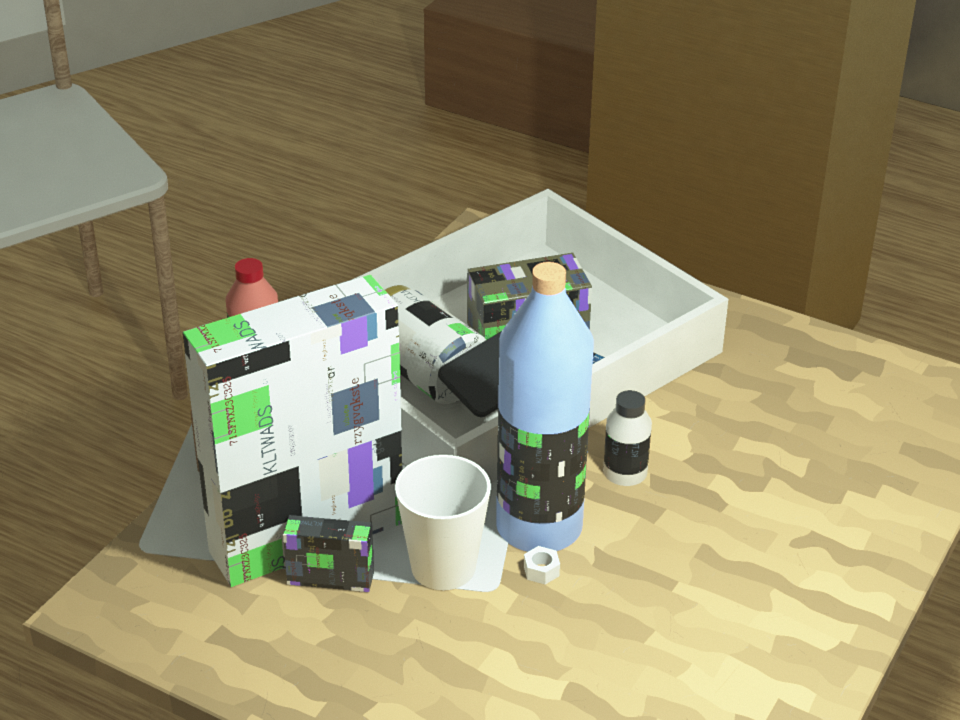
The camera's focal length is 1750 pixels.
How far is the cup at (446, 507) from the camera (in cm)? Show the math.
Real span ~ 12.9 cm
Edge pixels: (436, 455), (462, 585)
Span in the image = sqrt((462 - 436)**2 + (585 - 455)**2) = 133 px
Distance from the camera = focal length * real span / span in the image = 1750 * 12.9 / 133 = 169.7 cm
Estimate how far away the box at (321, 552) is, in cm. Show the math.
Real span ~ 8.7 cm
Edge pixels: (284, 549), (373, 557)
Span in the image = sqrt((373 - 284)**2 + (557 - 549)**2) = 89 px
Distance from the camera = focal length * real span / span in the image = 1750 * 8.7 / 89 = 171.1 cm
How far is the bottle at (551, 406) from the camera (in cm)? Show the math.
Real span ~ 8.6 cm
Edge pixels: (498, 406), (589, 407)
Span in the image = sqrt((589 - 498)**2 + (407 - 406)**2) = 91 px
Distance from the camera = focal length * real span / span in the image = 1750 * 8.6 / 91 = 165.4 cm
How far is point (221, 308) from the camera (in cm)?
341.0
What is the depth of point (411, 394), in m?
1.938
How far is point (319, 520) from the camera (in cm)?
168.1
